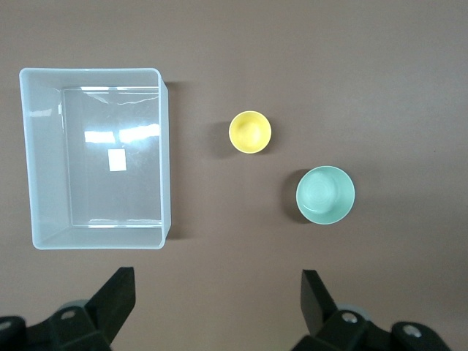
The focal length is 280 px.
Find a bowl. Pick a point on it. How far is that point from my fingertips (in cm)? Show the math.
Where the fingertips would meet: pixel (218, 285), depth ~ 16.4 cm
Bowl: pixel (325, 189), depth ~ 61.4 cm
Forward = object depth - fingertip depth = 61.4 - 16.4 = 45.0 cm
Right of the fingertips ~ 20.4 cm
Down from the fingertips ~ -3.8 cm
Total distance = sqrt(forward**2 + right**2 + down**2) = sqrt(45.0**2 + 20.4**2 + (-3.8)**2) = 49.6 cm
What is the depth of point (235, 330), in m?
0.644
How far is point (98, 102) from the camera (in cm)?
58.4
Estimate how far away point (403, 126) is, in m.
0.604
